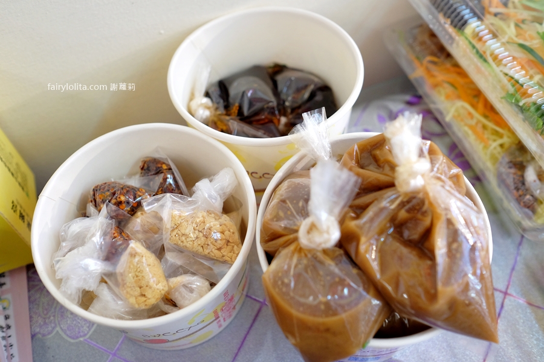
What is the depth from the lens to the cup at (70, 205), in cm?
36.5
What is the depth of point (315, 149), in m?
0.300
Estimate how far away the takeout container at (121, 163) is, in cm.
36.5
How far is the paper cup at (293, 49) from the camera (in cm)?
42.4
